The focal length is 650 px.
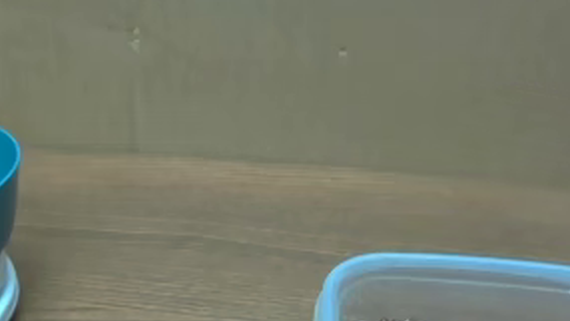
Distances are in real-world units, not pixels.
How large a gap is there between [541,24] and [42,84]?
1.478ft

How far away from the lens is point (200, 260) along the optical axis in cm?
46.4

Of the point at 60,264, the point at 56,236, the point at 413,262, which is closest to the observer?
the point at 413,262

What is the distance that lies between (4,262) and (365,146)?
353mm

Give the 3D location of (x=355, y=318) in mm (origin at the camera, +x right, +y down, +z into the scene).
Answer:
(35, 81, 337)

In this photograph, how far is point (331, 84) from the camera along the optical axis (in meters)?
0.600

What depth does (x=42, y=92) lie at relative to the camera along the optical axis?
615mm

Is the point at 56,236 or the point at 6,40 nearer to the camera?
the point at 56,236

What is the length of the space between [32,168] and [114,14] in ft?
0.536

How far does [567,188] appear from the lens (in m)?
0.617

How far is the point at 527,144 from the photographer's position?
61.3 cm

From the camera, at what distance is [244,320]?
15.91 inches

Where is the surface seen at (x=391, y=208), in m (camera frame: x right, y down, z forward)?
(0.087, 0.040, 0.557)

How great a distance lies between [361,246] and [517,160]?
0.668 ft

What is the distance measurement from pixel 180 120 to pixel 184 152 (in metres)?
0.033

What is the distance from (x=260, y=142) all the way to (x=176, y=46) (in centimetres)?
12.0

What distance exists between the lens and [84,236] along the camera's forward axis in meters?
0.481

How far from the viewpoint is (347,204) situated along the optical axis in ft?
1.837

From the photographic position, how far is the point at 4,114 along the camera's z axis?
2.052 feet

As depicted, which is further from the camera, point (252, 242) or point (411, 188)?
point (411, 188)

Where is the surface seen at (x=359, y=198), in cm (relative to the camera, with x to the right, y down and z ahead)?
(6.2, 3.3, 57.3)

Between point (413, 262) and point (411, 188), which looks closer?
point (413, 262)

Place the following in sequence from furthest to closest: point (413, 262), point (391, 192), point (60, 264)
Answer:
point (391, 192) > point (60, 264) > point (413, 262)
